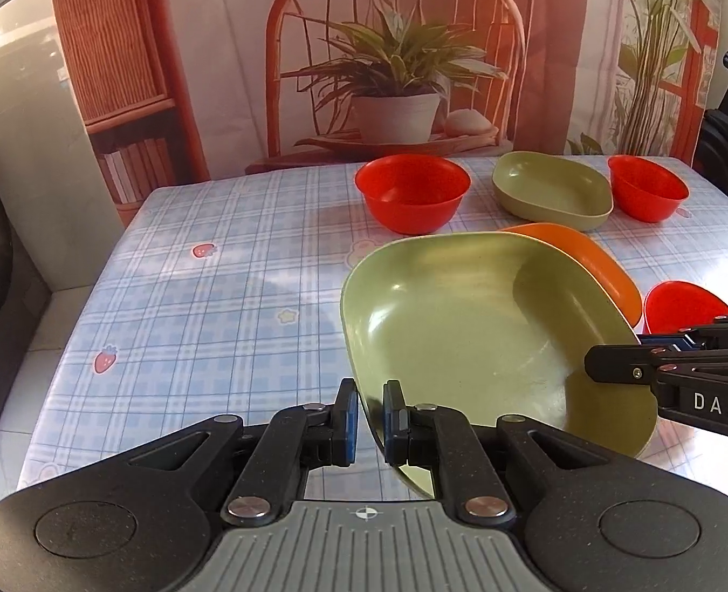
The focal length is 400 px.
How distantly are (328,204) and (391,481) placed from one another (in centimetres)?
32.9

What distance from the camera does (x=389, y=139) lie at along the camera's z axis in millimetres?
636

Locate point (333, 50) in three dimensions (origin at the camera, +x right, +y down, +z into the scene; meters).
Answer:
(-0.046, -0.365, 0.523)

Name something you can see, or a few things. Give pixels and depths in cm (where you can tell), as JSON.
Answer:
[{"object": "orange plate", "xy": [590, 262]}, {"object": "large green plate", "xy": [460, 326], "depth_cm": 19.9}]

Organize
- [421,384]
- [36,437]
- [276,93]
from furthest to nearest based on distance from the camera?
[276,93] → [36,437] → [421,384]

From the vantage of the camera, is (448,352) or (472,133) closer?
(448,352)

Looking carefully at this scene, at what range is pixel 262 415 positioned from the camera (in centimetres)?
27.2

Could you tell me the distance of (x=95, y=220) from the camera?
41.04 inches

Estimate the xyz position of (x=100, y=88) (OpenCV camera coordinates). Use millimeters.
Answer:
(-427, -334, 485)

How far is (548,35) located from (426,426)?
27.42 inches

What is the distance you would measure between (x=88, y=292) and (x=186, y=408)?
1230 millimetres

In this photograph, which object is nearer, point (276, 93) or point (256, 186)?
point (256, 186)

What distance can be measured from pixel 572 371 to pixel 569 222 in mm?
255

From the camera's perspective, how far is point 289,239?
422 millimetres

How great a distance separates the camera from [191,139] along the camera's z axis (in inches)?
22.99

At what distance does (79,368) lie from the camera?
30.4 centimetres

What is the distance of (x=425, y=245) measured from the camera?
0.205 m

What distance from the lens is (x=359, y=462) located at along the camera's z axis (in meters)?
0.246
